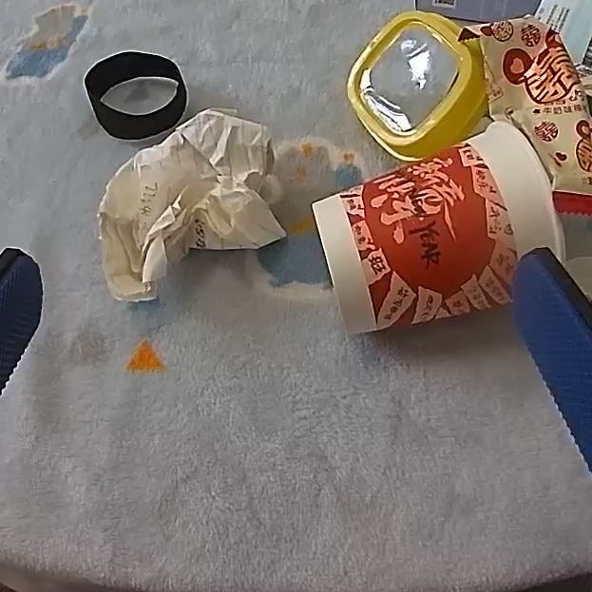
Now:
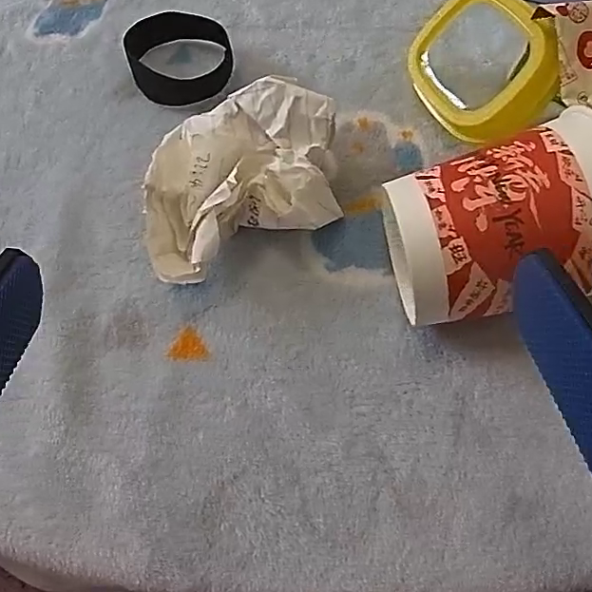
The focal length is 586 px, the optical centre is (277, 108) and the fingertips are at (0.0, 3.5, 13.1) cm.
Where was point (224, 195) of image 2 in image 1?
[169, 220]
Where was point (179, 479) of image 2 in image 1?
[137, 479]
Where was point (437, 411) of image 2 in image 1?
[375, 414]
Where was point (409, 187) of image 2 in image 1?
[334, 206]
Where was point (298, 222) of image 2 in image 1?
[240, 242]
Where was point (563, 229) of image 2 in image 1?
[478, 238]
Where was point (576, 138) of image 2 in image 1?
[492, 152]
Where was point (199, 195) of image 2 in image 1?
[147, 220]
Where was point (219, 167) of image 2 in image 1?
[166, 195]
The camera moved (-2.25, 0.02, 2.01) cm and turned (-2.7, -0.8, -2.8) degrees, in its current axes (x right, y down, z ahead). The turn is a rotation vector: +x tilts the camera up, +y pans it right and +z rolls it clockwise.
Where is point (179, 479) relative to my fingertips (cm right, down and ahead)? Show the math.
In image 1: (137, 479)
Lens distortion: too large to triangulate
Estimated depth ≈ 17.1 cm
Right of the camera ≈ -3.4 cm
Down from the camera ≈ 12.8 cm
Offset = (right, down, depth) - fingertips = (-3.4, 12.8, 17.1) - (0.0, 3.5, 13.1) = (-3.4, 9.3, 4.0) cm
Between the fingers? no
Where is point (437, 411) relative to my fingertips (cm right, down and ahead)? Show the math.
In image 1: (375, 414)
Lens distortion: too large to triangulate
Estimated depth ≈ 18.3 cm
Right of the camera ≈ 5.7 cm
Down from the camera ≈ 10.8 cm
Offset = (right, down, depth) - fingertips = (5.7, 10.8, 18.3) - (0.0, 3.5, 13.1) = (5.7, 7.3, 5.2) cm
Between the fingers? no
